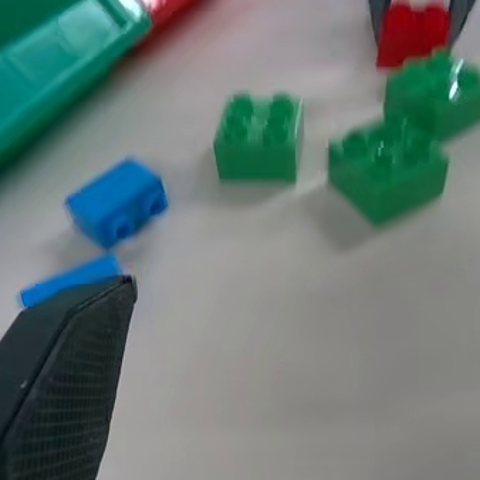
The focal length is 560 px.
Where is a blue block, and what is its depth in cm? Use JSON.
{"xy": [112, 205], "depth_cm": 20.0}
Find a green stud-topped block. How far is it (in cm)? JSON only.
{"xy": [259, 137], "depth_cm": 21.9}
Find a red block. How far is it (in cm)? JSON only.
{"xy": [413, 33], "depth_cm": 26.2}
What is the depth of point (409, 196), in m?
0.203
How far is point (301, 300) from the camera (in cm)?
18.3
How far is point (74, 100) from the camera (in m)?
0.269
